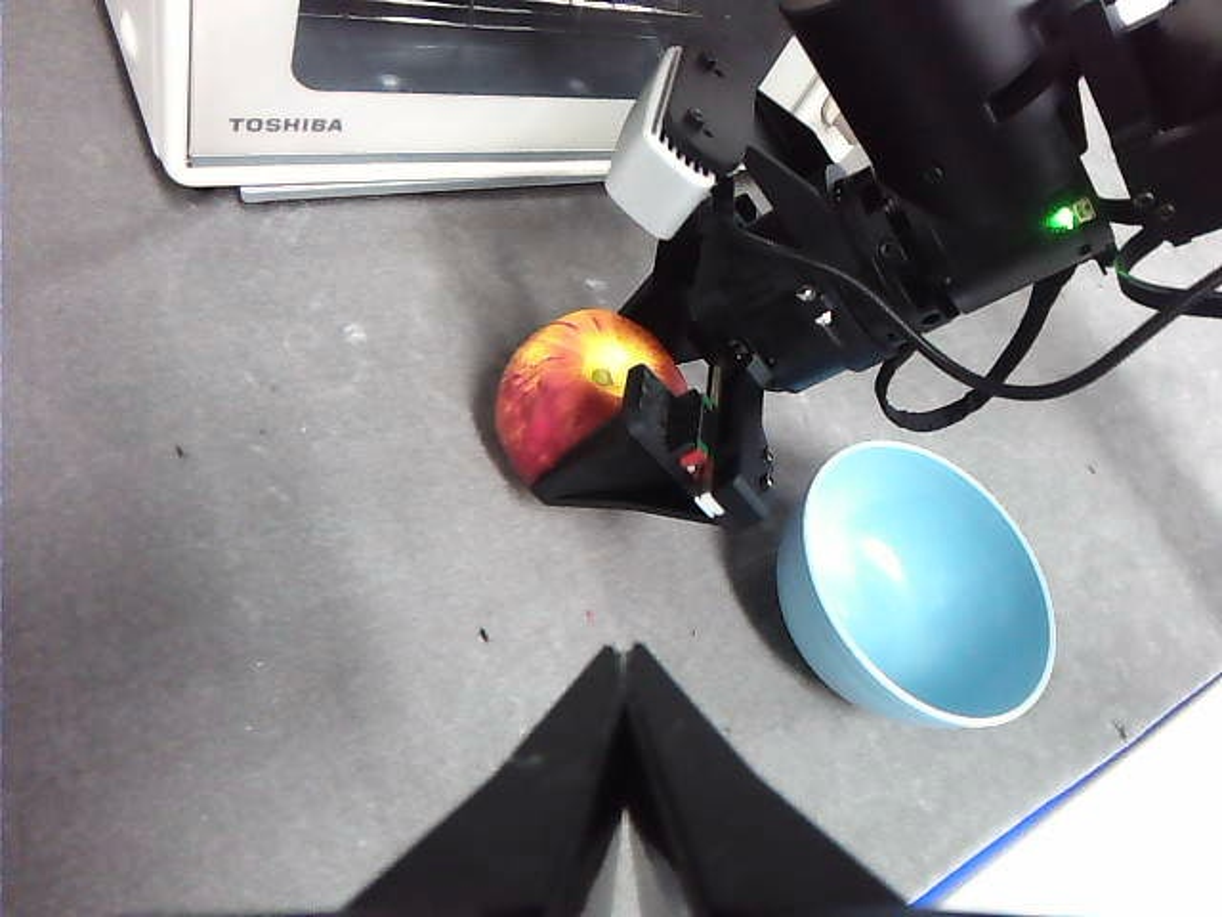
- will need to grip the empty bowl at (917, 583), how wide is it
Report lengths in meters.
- 0.116 meters
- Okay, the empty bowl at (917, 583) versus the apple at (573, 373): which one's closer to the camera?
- the apple
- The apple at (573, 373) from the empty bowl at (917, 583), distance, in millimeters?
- 199 millimeters
